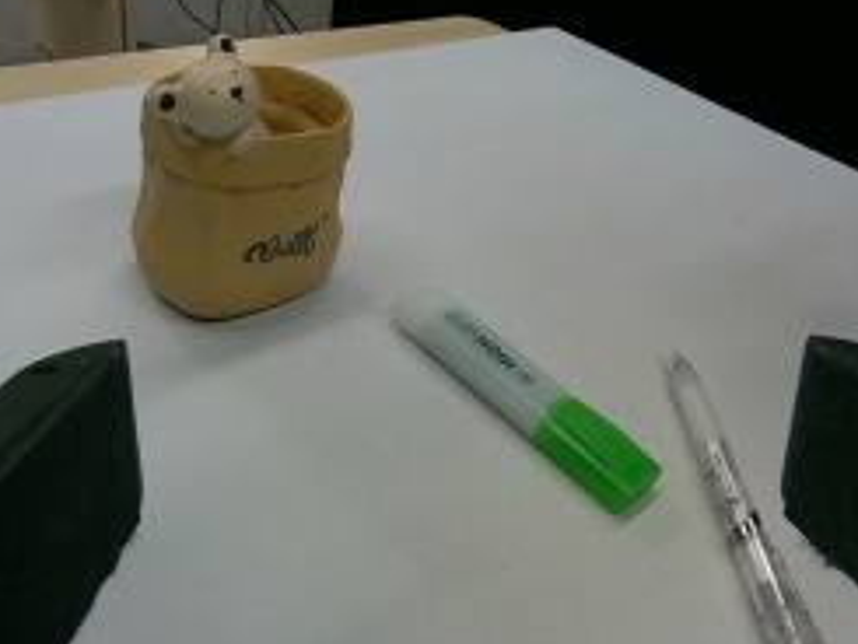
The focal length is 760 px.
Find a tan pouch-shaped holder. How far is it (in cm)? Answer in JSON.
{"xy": [236, 229], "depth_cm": 27.5}
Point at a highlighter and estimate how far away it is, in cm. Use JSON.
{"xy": [576, 435], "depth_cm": 26.5}
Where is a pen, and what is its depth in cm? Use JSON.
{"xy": [793, 638], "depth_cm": 22.3}
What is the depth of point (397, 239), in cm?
36.9
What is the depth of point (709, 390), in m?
0.32
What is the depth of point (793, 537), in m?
0.26
